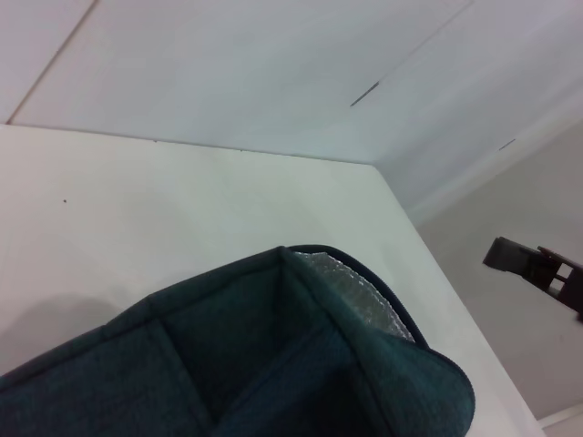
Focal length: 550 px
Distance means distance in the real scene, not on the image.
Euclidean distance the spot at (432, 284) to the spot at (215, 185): 41.8cm
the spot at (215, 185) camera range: 55.7cm
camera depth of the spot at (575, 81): 101.4cm
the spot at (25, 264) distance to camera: 35.2cm
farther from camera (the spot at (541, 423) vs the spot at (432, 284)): the spot at (541, 423)
